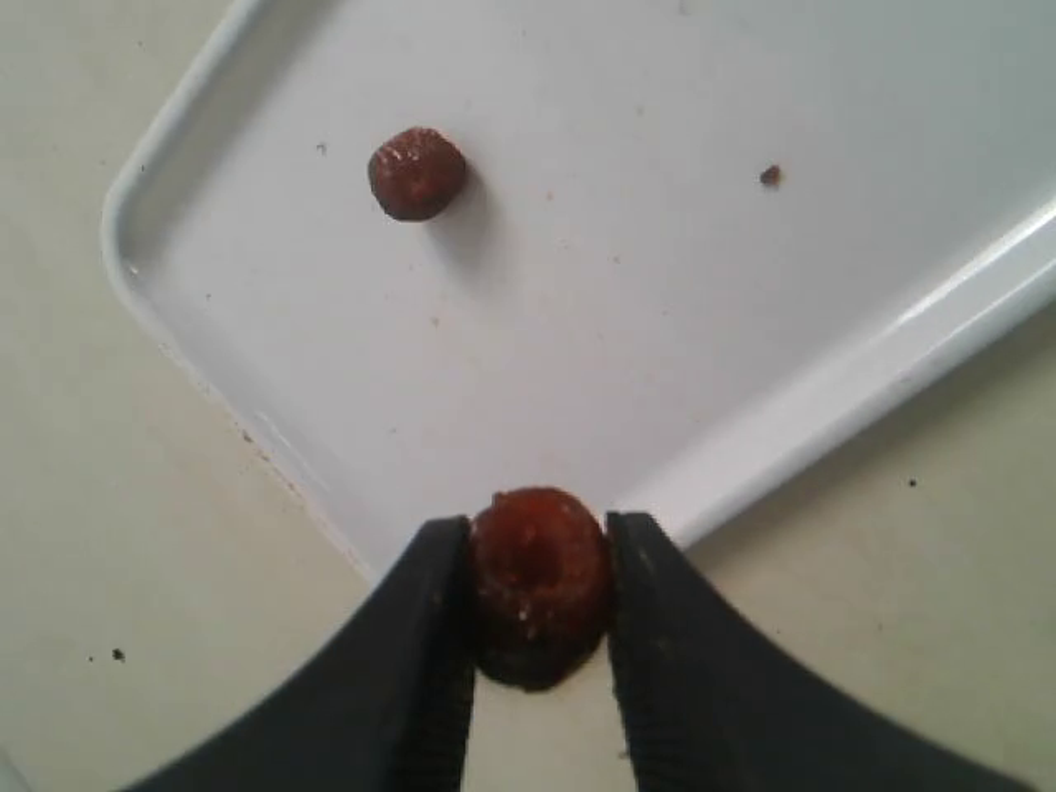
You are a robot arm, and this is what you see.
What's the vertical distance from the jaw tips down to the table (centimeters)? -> 10.9 centimetres.
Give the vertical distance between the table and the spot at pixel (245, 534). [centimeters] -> 0.0 centimetres.
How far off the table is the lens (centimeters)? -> 21.0 centimetres.
